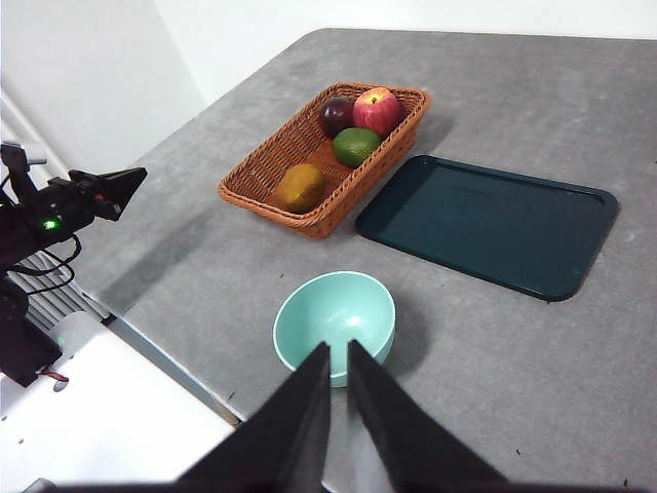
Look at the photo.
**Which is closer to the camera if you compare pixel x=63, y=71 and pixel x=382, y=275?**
Pixel x=382, y=275, it seems.

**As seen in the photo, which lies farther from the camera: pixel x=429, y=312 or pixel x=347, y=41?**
Pixel x=347, y=41, I'd say.

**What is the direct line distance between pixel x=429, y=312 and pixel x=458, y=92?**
I get 16.8 in.

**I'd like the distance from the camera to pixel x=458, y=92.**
Close to 29.6 in.

